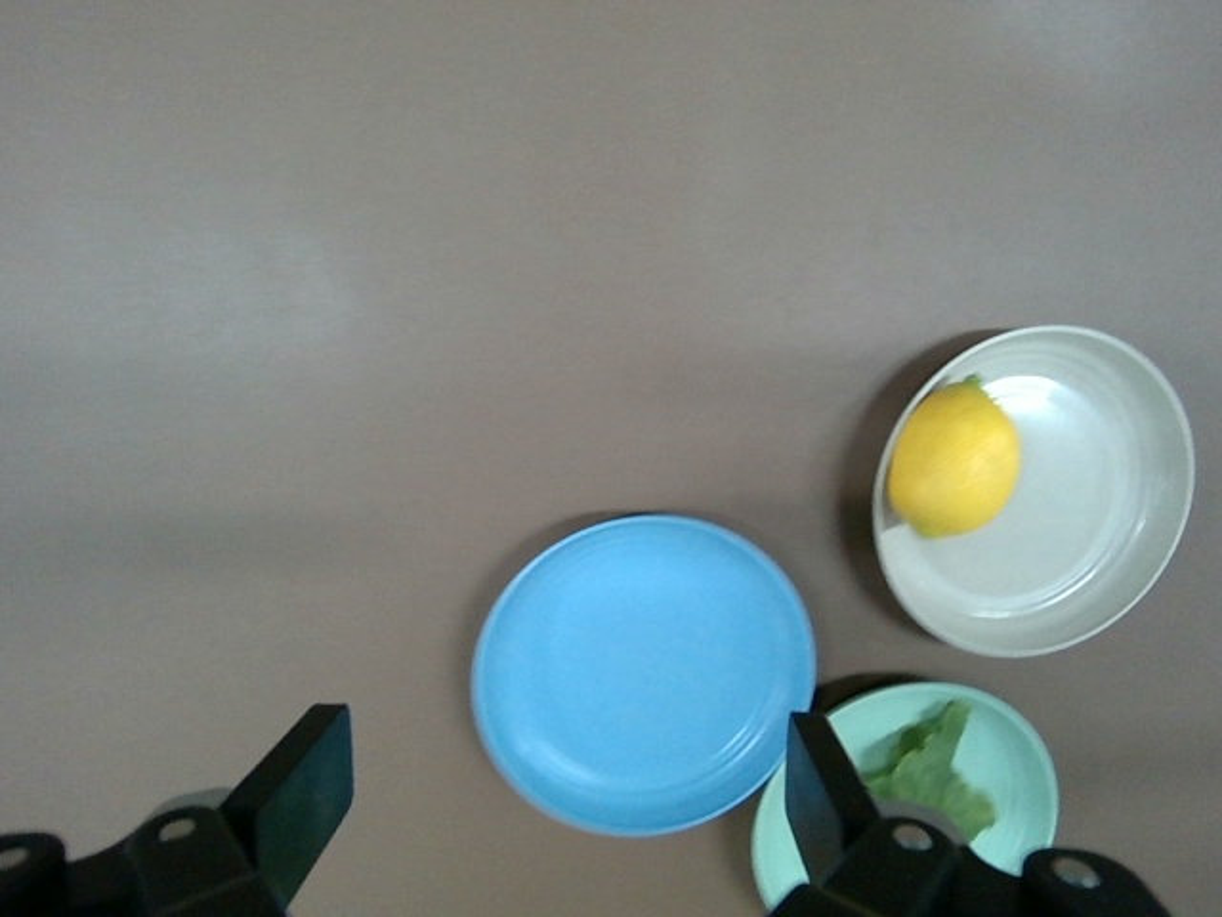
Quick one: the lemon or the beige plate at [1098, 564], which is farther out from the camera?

the beige plate

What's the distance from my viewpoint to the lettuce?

456 mm

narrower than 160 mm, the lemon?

yes

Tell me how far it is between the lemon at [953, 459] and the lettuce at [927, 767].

205 mm

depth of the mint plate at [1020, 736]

457 mm

